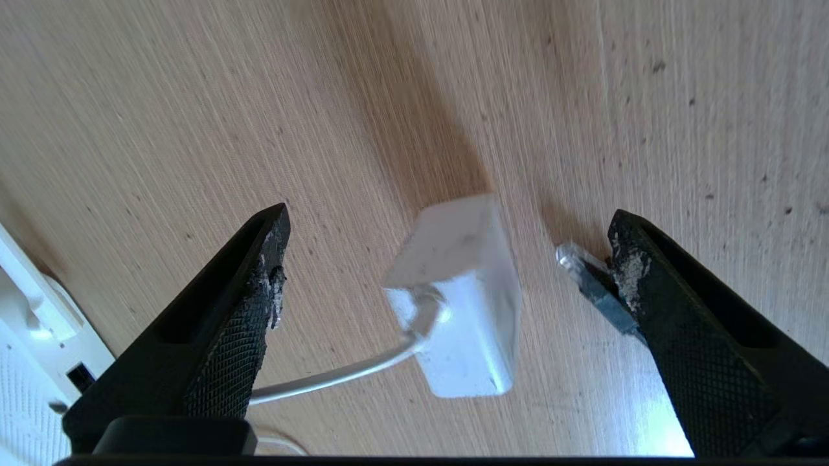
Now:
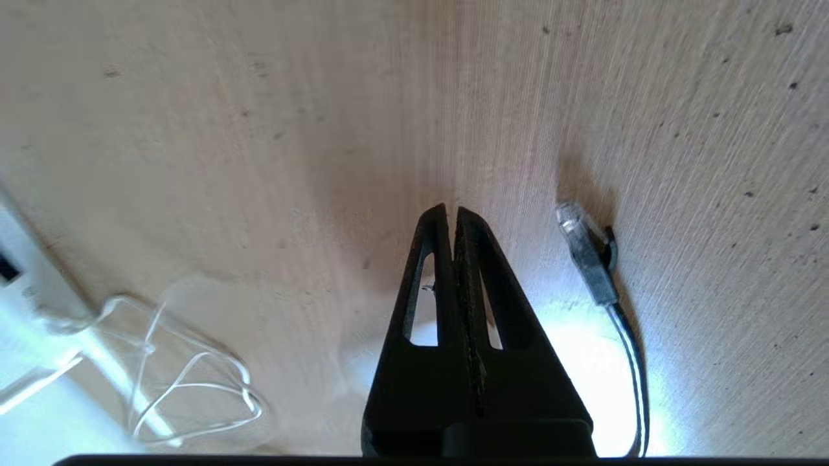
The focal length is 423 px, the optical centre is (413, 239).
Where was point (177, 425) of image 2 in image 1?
out of view
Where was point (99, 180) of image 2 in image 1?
hidden
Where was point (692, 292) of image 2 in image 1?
hidden
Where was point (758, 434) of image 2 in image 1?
out of view
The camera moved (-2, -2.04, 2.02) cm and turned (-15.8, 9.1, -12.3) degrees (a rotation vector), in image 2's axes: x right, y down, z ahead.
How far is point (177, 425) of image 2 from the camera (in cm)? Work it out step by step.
In image 1: out of view, so can't triangulate
Estimated depth ≈ 40.5 cm
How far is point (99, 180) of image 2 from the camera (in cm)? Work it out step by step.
In image 1: hidden, so can't triangulate
Estimated depth ≈ 19.5 cm
